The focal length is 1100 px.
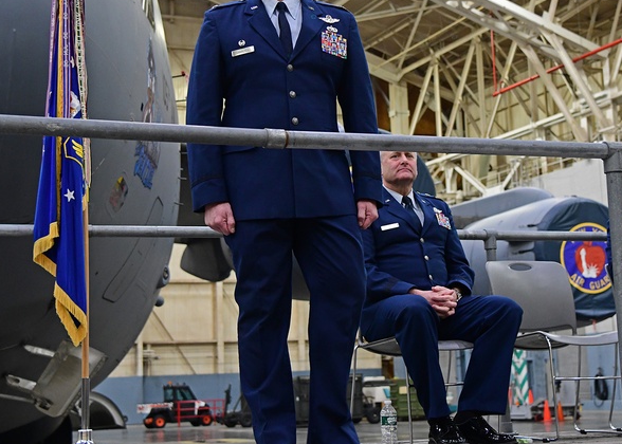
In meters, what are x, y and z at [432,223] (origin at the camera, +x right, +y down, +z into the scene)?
(0.54, 0.01, 4.90)

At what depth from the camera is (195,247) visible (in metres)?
7.20

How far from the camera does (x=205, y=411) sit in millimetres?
22862

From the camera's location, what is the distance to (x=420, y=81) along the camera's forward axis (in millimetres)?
27315

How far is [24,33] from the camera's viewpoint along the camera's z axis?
14.7 ft

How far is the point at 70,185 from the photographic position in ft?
15.1

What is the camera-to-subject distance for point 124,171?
16.9ft

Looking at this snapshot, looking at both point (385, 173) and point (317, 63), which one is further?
point (385, 173)

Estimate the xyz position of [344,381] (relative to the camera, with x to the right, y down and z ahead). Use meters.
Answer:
(0.10, 0.49, 3.42)

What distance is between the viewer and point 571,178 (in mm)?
20879

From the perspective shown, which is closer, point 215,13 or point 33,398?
point 215,13

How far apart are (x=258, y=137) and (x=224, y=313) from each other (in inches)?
1033

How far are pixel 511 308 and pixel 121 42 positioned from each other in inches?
85.2

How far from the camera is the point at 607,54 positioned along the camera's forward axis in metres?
20.2

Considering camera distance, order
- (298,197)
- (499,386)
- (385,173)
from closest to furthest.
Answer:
(298,197), (499,386), (385,173)

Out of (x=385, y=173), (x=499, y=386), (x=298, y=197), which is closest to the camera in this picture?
(x=298, y=197)

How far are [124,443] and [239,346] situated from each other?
1139 cm

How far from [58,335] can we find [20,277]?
1.26ft

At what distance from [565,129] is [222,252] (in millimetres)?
18697

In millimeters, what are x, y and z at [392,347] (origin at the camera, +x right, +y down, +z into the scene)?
(365, 557, 4912)

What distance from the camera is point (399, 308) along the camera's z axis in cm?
435

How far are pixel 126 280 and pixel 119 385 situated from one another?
22.3 meters

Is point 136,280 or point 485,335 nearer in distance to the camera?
point 485,335
